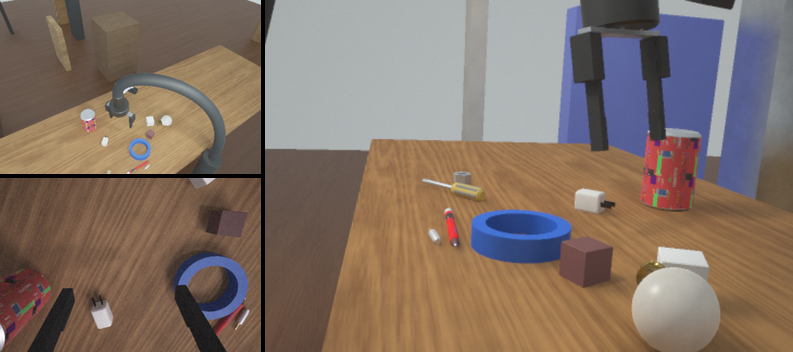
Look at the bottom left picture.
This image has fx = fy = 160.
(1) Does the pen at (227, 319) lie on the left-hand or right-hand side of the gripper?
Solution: right
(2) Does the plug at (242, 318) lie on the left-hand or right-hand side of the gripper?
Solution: right
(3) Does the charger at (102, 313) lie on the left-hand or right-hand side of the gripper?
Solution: left
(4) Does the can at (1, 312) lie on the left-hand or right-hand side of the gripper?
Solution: left
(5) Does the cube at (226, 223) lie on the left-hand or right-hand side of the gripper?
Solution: right
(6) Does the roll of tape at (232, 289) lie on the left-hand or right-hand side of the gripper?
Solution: right
